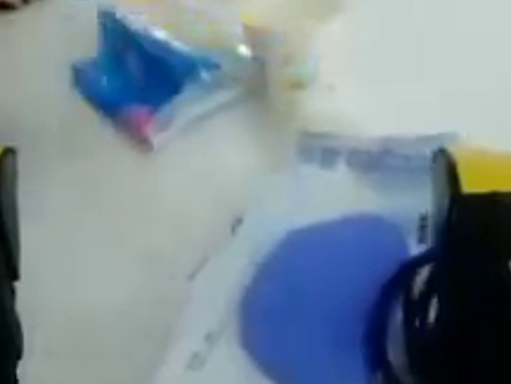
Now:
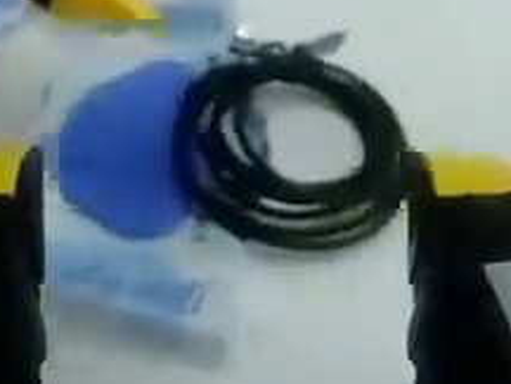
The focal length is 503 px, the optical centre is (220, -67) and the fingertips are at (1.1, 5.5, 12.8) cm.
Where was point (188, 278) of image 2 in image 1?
out of view
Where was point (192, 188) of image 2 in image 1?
[381, 362]
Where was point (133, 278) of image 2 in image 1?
out of view
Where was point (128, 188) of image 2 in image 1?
[313, 351]
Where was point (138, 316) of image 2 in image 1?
out of view
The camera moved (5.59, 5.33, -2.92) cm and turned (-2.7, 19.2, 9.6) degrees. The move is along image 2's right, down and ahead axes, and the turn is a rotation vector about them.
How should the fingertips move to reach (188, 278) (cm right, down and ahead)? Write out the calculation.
Match in image 1: out of view, so can't triangulate
Depth by eye ≈ 16.3 cm
Right of the camera ≈ -1.3 cm
Down from the camera ≈ 13.5 cm
Offset = (right, down, depth) - fingertips = (-1.3, 13.5, 16.3) - (1.1, 5.5, 12.8) = (-2.4, 8.0, 3.5) cm
Between the fingers? no
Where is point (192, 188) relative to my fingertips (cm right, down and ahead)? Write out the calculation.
Match in image 1: (381, 362)
Lens distortion: too large to triangulate
Depth by eye ≈ 19.9 cm
Right of the camera ≈ -1.2 cm
Down from the camera ≈ 11.1 cm
Offset = (right, down, depth) - fingertips = (-1.2, 11.1, 19.9) - (1.1, 5.5, 12.8) = (-2.3, 5.6, 7.1) cm
Between the fingers? no
